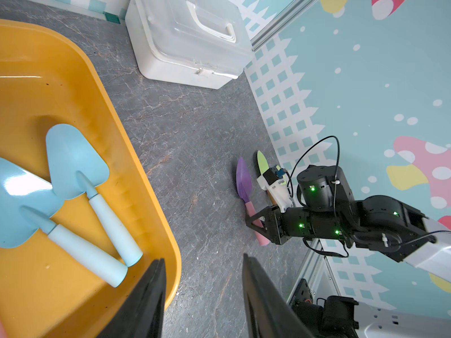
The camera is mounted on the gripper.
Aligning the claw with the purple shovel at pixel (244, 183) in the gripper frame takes 11.7 cm right and 18.5 cm down.
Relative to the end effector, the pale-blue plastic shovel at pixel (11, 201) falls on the left.
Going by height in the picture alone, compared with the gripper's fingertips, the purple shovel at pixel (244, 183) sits higher.
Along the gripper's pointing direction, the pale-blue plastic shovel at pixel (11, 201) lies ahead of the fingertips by 10.6 cm.
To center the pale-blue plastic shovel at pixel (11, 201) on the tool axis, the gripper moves 20.8 cm left and 4.0 cm down.
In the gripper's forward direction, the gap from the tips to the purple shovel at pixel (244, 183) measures 36.9 cm.
